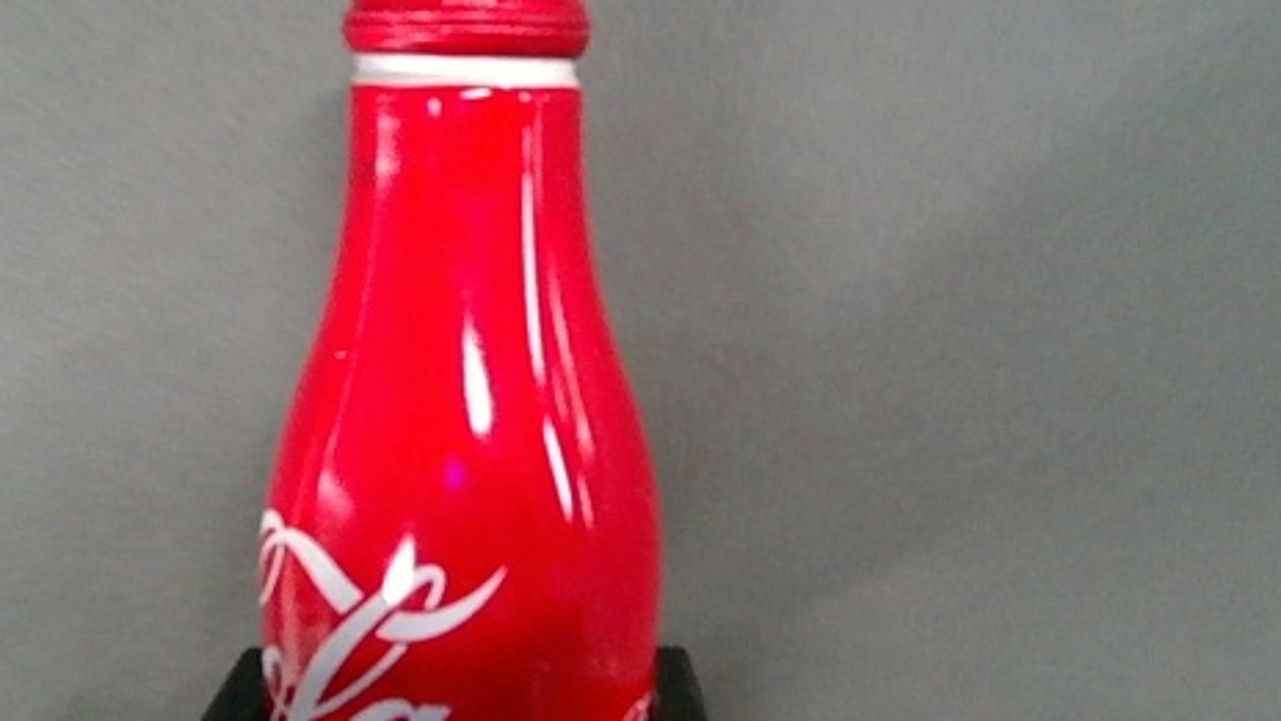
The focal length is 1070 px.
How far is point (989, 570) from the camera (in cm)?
19.6
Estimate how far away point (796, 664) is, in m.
0.20
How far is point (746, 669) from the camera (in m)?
0.20
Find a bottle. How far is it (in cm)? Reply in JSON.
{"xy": [459, 529], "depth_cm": 10.6}
